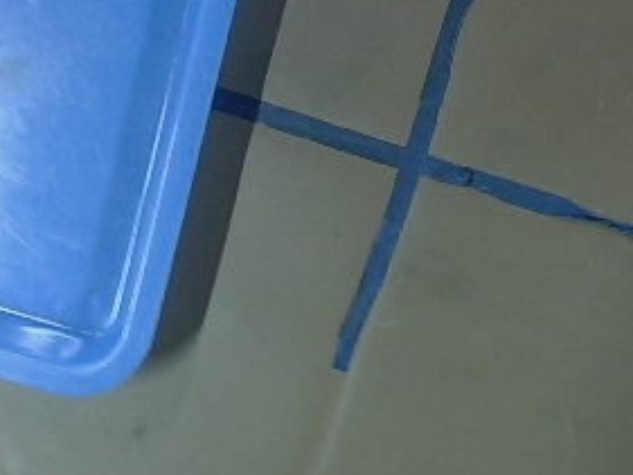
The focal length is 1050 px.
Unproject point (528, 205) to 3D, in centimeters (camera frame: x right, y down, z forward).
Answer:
(9.5, -1.4, 47.1)

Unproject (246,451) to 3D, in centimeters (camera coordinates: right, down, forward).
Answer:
(-3.3, 10.2, 49.6)

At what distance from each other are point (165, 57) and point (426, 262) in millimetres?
148

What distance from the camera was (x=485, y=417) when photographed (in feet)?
1.580

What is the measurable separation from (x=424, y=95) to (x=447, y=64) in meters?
0.017

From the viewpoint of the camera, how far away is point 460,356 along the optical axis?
48.0 cm

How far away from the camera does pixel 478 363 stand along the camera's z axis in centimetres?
48.0

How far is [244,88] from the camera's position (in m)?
0.481

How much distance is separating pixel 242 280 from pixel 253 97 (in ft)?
0.271

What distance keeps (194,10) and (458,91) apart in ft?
0.397

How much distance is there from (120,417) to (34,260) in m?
0.084

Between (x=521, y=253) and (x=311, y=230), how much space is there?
0.315 ft

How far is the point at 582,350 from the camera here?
1.555 feet

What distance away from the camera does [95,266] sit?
496mm

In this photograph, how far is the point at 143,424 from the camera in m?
0.500

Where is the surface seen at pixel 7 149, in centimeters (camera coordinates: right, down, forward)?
(-14.0, -3.9, 49.5)

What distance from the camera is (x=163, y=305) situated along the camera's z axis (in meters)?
0.493

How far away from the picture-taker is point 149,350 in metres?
0.496
